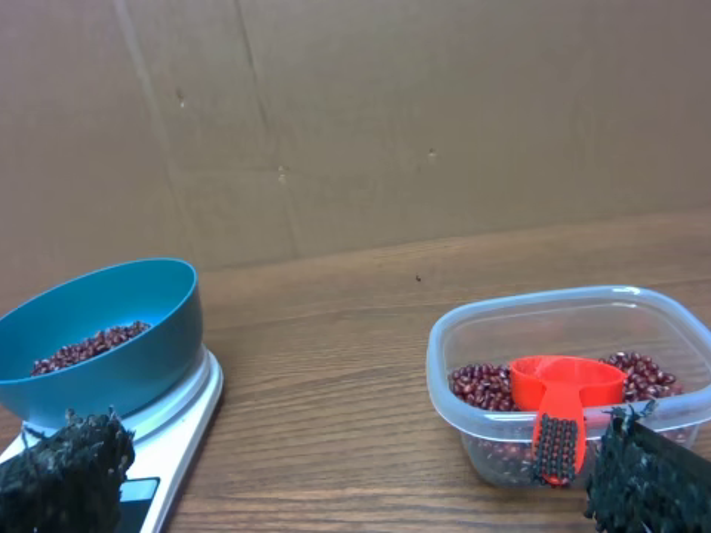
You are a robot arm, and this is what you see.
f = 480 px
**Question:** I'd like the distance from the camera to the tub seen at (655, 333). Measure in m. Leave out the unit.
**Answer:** 0.300

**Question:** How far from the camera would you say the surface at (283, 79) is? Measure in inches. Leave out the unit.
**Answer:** 22.0

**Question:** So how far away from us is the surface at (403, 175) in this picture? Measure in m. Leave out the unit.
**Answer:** 0.592

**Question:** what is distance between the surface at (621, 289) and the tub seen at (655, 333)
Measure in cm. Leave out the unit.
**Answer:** 3.4

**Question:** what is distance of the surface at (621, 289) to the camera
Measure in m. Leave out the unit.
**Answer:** 0.311

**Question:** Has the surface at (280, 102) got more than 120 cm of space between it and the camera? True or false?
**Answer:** false

